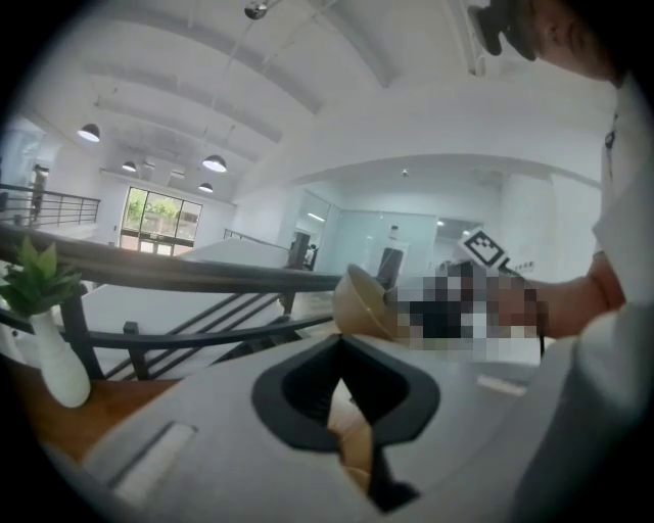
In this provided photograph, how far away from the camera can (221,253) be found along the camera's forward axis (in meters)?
1.586

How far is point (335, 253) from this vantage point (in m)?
4.405

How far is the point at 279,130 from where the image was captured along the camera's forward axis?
3.193 m

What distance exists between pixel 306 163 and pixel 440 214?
109.72 inches

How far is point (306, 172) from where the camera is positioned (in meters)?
2.275

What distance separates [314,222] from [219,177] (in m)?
4.987

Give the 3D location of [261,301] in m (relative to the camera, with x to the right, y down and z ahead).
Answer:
(-1.059, 0.632, 2.024)

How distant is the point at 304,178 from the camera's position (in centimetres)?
239.1

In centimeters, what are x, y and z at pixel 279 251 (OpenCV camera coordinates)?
(-82.1, -8.7, 218.1)

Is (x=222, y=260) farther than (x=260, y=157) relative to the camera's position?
No

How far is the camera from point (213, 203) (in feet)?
18.236

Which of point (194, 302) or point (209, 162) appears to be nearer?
point (194, 302)

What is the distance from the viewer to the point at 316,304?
323.1 centimetres

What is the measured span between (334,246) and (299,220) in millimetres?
1285

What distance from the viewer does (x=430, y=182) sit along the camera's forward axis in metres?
2.892

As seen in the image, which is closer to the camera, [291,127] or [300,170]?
[300,170]

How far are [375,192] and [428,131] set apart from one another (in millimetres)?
2651
